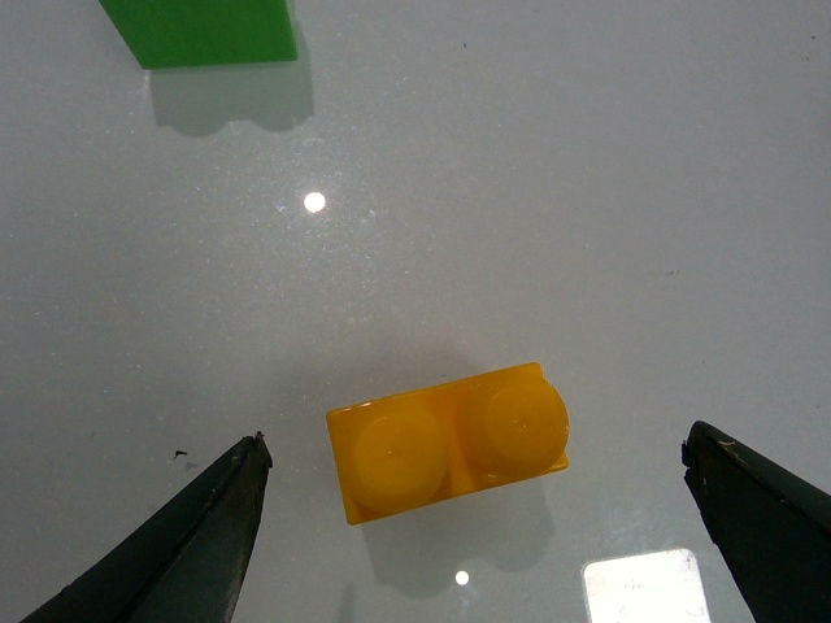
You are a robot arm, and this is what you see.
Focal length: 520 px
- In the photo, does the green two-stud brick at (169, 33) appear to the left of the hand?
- yes
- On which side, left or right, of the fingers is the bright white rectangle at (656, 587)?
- To bring the tool in line with the bright white rectangle at (656, 587), nudge it right.
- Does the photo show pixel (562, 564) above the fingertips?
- No.
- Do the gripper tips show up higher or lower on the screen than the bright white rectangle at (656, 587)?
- The gripper tips are higher in the image.
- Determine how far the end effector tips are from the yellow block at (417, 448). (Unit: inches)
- The Euclidean distance from the gripper fingertips to the yellow block at (417, 448) is 1.0 in.
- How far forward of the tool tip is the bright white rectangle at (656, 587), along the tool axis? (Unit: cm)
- Depth-wise, along the approach, the bright white rectangle at (656, 587) lies in front of the fingers by 2.9 cm.
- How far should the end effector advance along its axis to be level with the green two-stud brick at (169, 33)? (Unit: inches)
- The forward offset of the green two-stud brick at (169, 33) from the gripper's fingertips along the tool axis is 5.7 in.
